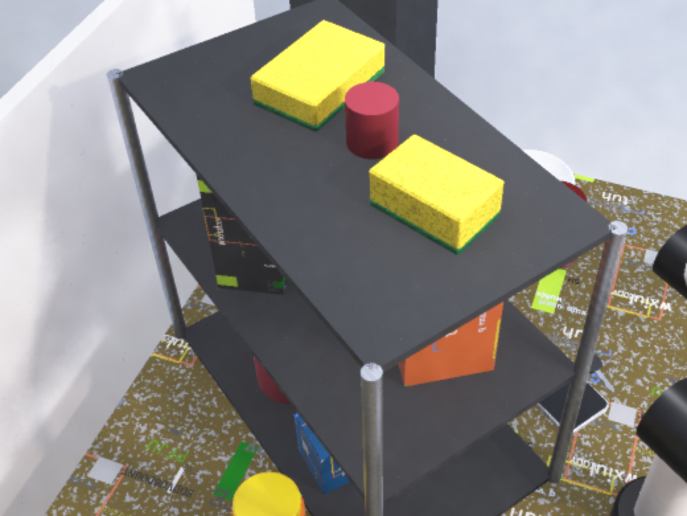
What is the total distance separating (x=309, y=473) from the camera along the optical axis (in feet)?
3.334

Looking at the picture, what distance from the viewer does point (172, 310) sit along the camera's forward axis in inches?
43.94

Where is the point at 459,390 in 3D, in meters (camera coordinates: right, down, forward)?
(0.106, 0.122, 0.852)

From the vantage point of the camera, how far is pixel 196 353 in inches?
44.75

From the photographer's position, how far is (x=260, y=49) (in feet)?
2.943

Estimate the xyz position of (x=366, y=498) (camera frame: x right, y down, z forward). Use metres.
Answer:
(0.019, 0.193, 0.756)

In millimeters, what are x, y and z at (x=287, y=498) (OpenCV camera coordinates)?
(-53, 229, 902)

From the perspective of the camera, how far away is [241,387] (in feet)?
3.596

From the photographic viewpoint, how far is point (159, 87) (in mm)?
860

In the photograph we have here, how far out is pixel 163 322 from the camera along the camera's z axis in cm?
135.5

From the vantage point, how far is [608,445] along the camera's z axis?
103.2 centimetres

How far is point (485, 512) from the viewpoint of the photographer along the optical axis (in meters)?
0.975

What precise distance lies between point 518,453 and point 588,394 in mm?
117

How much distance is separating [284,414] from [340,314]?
0.423 meters

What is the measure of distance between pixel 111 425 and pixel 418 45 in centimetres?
154.2
